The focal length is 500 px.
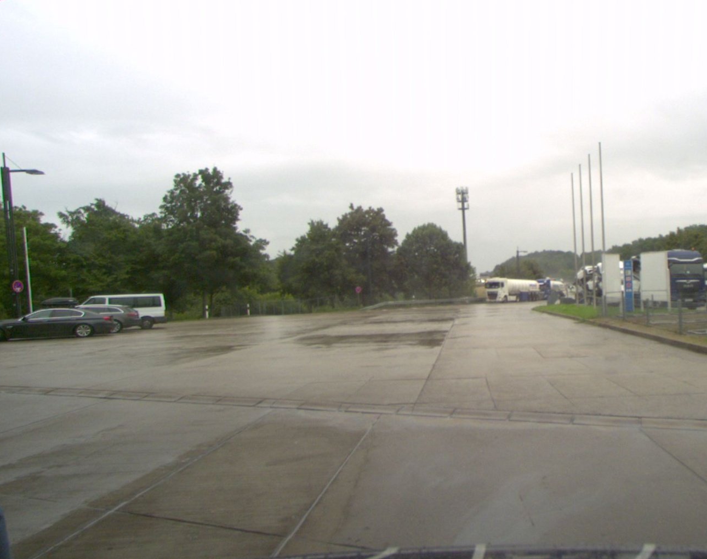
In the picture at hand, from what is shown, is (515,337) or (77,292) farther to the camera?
(77,292)

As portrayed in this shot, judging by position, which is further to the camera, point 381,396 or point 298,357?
point 298,357

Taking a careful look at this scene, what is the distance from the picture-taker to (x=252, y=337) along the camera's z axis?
73.7 feet

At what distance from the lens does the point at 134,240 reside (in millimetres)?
48505

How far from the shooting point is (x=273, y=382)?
1006 centimetres

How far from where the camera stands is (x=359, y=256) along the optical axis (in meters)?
68.0

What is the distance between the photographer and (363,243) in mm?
59279

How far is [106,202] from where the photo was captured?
8709 centimetres

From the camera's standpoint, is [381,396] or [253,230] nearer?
[381,396]

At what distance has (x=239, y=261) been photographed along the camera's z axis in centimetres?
4625

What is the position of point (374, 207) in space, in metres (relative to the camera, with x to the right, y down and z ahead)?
(3.03, -8.92, 63.35)

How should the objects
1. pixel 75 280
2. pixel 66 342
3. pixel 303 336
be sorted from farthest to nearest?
1. pixel 75 280
2. pixel 66 342
3. pixel 303 336

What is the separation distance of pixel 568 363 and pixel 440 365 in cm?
286

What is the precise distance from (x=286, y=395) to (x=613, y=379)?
18.7 ft

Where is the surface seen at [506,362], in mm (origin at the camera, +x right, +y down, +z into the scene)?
(3474, 1884, 10847)

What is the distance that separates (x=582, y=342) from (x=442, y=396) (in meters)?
8.02

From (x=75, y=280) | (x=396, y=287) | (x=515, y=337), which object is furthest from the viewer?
(x=396, y=287)

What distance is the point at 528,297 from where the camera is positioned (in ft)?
233

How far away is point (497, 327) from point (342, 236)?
1685 inches

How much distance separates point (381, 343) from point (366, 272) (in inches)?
1771

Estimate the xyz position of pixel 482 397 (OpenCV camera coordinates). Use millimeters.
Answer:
(1979, 1819, 7419)

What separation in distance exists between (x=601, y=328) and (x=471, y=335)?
530 centimetres

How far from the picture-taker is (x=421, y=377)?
9.50 m
